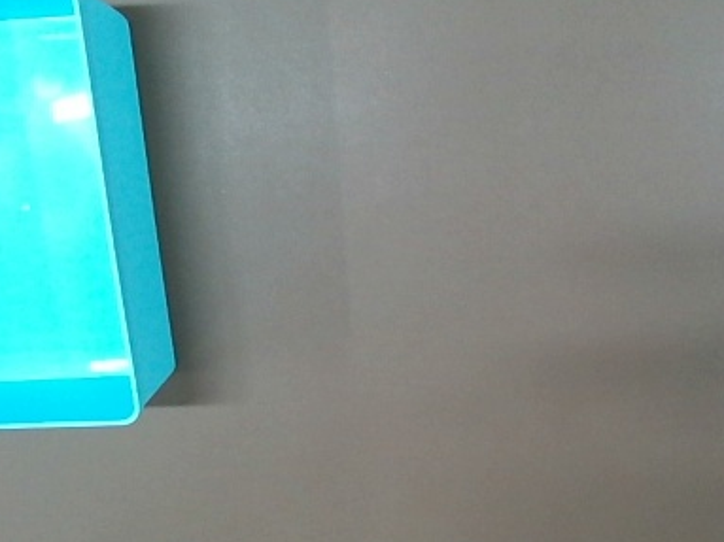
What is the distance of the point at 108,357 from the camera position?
0.68 metres

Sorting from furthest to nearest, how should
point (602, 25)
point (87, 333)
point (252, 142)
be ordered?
1. point (87, 333)
2. point (252, 142)
3. point (602, 25)

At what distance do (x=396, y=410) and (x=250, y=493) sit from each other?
0.16 m

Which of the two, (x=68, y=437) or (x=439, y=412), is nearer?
(x=439, y=412)

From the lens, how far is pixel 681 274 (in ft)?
1.96

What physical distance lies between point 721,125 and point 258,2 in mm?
386

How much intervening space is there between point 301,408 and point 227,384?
6.8 centimetres

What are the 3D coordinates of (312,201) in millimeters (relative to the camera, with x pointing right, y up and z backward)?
(-39, 57, -630)

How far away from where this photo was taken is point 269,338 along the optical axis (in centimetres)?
65.3

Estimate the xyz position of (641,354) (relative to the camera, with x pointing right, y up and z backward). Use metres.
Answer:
(0.244, -0.072, -0.612)

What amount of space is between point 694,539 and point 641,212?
31.1 cm

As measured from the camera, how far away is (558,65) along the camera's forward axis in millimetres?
587

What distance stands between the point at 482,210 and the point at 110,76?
0.30 m

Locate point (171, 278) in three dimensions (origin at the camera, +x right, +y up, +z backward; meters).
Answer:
(-0.162, -0.008, -0.657)

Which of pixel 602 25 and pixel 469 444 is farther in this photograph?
pixel 469 444

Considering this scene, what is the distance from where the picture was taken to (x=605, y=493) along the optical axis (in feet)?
2.08

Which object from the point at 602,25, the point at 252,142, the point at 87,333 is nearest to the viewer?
the point at 602,25

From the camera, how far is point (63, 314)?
67.5 centimetres

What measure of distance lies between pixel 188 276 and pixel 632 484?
436mm

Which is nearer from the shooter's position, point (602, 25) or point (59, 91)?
point (602, 25)

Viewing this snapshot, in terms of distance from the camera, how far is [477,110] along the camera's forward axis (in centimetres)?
60.1

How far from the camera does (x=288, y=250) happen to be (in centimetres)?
64.0

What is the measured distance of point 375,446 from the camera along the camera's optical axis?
656mm
